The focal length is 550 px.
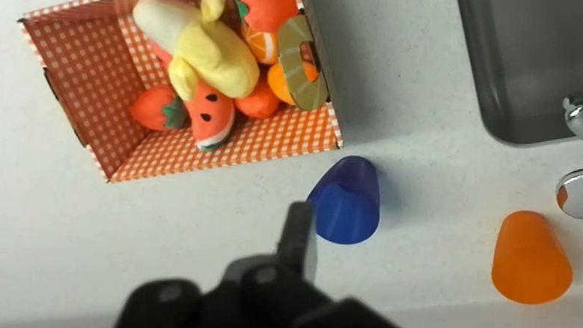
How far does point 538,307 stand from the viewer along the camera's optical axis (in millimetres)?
648

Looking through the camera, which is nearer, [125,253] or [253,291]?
[253,291]

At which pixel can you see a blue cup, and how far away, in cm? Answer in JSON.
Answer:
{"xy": [347, 202], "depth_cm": 62.3}

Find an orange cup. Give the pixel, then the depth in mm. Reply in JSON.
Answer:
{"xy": [531, 259], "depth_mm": 516}

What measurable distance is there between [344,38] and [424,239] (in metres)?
0.259

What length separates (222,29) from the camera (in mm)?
510

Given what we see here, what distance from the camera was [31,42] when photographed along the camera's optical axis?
536 millimetres

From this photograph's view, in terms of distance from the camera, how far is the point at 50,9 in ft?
1.664

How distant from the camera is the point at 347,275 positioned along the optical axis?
0.703m

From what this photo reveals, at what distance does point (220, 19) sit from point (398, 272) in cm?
37.0

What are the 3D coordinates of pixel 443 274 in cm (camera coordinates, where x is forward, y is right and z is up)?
(65.9, 18.7, -13.7)

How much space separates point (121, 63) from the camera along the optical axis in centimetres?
60.7

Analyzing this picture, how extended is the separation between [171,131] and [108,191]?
174 mm

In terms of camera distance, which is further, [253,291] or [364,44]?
[364,44]

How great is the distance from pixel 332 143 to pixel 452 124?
0.478ft

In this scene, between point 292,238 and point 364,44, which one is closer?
point 292,238

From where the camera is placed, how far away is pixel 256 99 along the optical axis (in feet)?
1.786

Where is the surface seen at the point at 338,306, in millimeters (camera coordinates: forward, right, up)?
(98, 9, -26)

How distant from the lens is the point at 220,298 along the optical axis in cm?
11.9
